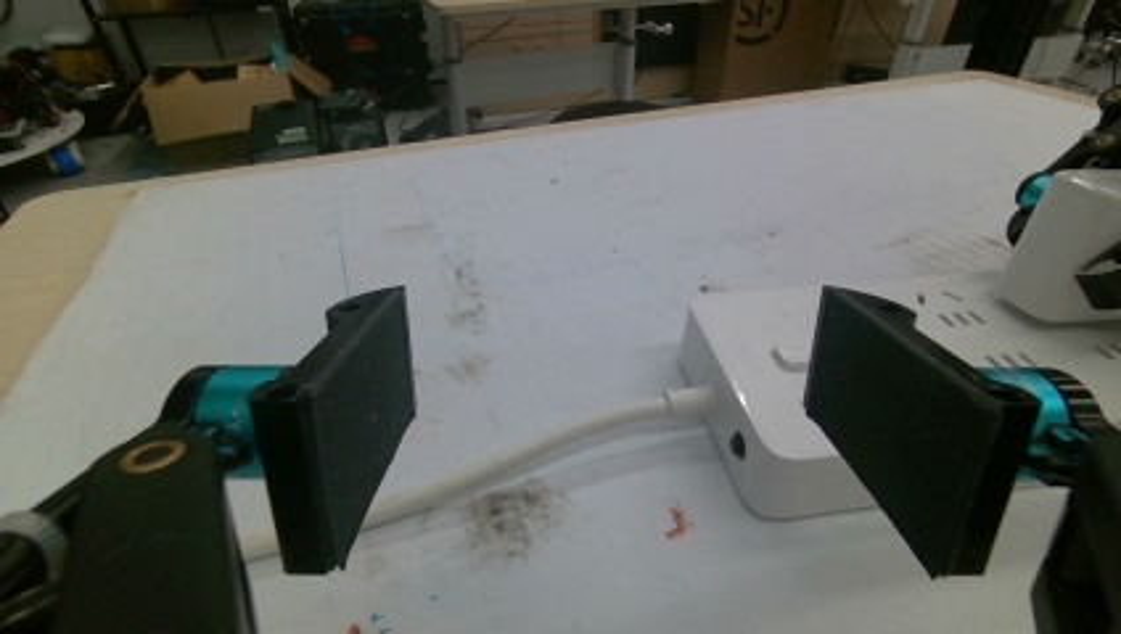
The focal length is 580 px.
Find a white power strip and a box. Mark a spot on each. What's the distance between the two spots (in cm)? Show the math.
White power strip: at (749, 328), depth ≈ 21.7 cm
Box: at (765, 48), depth ≈ 245.9 cm
Difference across the image ≈ 141.5 cm
Depth difference = 245.9 − 21.7 = 224.2 cm
Total distance = √(difference across the image² + depth difference²) = √(141.5² + 224.2²) = 265.1 cm
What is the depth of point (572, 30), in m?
2.217
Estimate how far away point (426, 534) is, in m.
0.183
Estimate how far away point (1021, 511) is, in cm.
18.7
